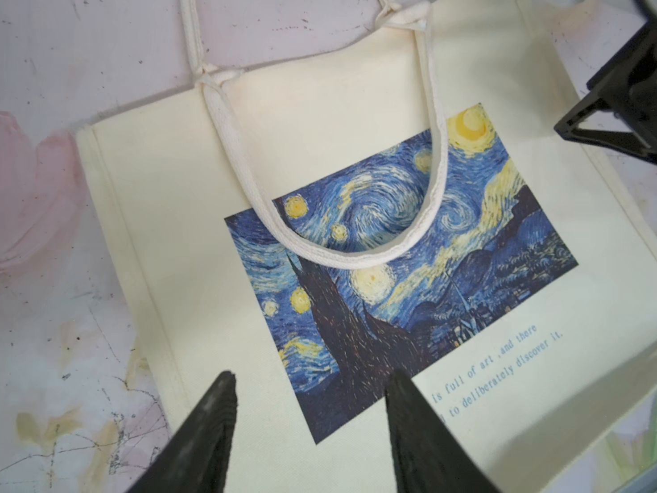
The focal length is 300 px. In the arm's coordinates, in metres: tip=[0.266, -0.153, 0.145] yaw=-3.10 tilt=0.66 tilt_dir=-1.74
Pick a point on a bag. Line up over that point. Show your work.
Bag: pixel (489, 274)
Where the gripper would land: (285, 323)
Gap right in the picture ≈ 0.168 m
Gap up in the picture ≈ 0.033 m
Picture right, in the arm's axes = (cos(yaw), sin(yaw)) = (cos(-3.10), sin(-3.10)) = (-0.999, -0.042)
Picture up, in the arm's axes = (-sin(yaw), cos(yaw)) = (0.042, -0.999)
Move = gap right * picture right + gap up * picture up = 0.168 * (-0.999, -0.042) + 0.033 * (0.042, -0.999) = (-0.166, -0.040) m
New position = tip + move = (0.266, -0.153) + (-0.166, -0.040) = (0.100, -0.193) m
Distance to move = sqrt((-0.166)^2 + (-0.040)^2) = 0.171 m
Lined up before moving (within 0.02 m)? 0.171 >= 0.02, so no
